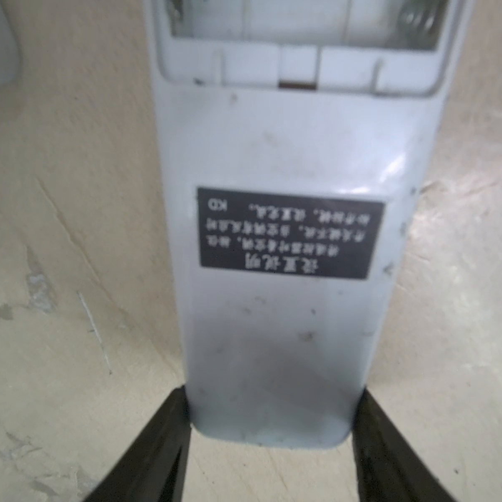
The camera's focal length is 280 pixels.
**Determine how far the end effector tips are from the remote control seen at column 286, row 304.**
0.047 meters

